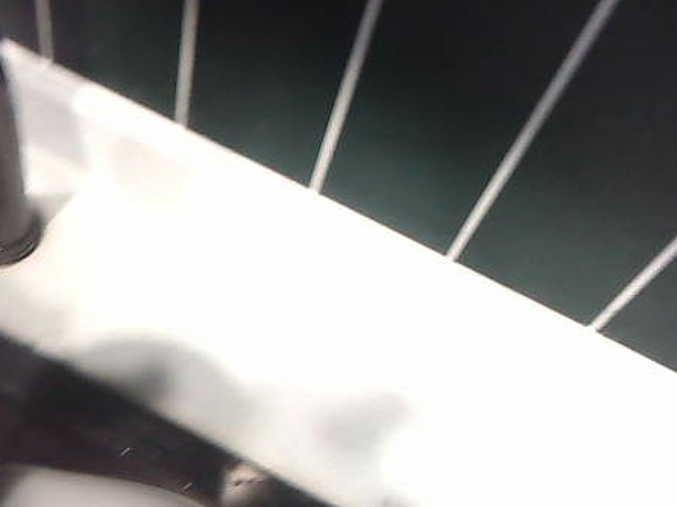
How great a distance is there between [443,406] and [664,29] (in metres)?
0.208

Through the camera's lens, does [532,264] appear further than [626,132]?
Yes

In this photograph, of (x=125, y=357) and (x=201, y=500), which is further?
(x=125, y=357)

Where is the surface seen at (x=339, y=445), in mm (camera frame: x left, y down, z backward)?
(0, 94, -334)

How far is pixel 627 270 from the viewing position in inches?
12.04

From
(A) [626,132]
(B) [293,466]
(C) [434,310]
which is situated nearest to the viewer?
(A) [626,132]

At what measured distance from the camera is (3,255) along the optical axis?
0.347 m

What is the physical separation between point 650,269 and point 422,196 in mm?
102

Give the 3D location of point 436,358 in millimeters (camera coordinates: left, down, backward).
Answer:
(-54, 58, -380)

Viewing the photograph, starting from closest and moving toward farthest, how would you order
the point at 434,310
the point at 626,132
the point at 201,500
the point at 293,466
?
the point at 626,132 → the point at 201,500 → the point at 293,466 → the point at 434,310

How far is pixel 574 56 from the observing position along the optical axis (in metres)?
0.253

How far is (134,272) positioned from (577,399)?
0.242 m

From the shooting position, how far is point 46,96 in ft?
1.197

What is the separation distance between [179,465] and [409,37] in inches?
8.05

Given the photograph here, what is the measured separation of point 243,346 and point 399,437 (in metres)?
0.092

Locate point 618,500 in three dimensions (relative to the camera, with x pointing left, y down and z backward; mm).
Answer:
(-143, 127, -356)

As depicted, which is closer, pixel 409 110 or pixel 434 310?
pixel 409 110

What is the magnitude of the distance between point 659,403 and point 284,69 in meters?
0.240

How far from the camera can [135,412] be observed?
314 millimetres

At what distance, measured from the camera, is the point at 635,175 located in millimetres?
274

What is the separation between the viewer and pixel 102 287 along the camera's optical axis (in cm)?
35.5

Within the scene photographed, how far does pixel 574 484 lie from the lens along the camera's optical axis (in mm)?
355

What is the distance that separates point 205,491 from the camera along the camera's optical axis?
296mm
